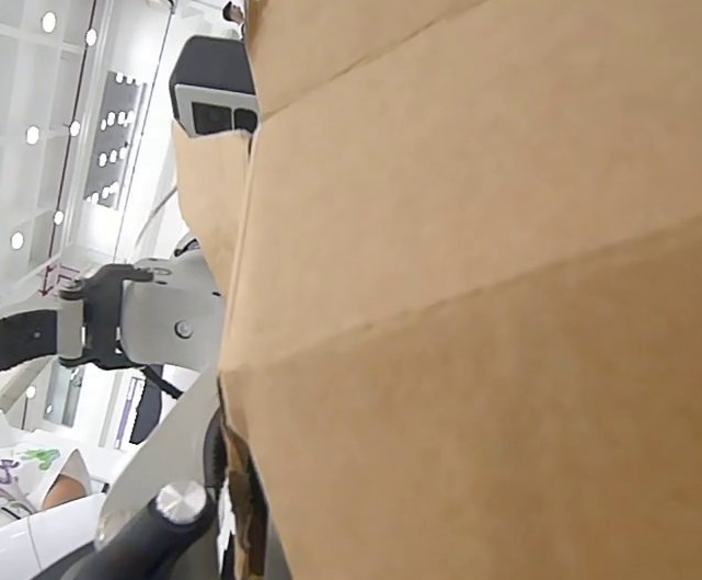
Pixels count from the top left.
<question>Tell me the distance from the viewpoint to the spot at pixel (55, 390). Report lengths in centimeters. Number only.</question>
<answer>545.5</answer>
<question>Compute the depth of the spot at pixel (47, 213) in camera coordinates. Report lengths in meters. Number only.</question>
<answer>6.260</answer>
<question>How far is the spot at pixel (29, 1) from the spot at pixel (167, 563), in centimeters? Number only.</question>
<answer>683.7</answer>
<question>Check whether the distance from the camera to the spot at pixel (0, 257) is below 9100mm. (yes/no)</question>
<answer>Yes</answer>
